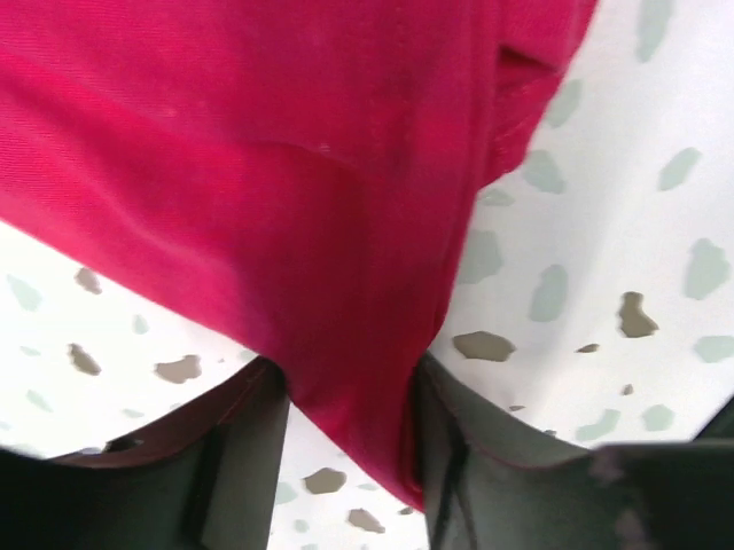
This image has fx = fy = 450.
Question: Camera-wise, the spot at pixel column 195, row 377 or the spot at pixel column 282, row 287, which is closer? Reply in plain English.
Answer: It's the spot at pixel column 282, row 287.

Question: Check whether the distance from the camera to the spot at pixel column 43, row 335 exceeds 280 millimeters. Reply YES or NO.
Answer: NO

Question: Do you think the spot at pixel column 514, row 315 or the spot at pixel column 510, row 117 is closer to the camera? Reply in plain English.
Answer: That would be the spot at pixel column 510, row 117.

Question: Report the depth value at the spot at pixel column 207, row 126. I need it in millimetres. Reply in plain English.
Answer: Depth: 97 millimeters.

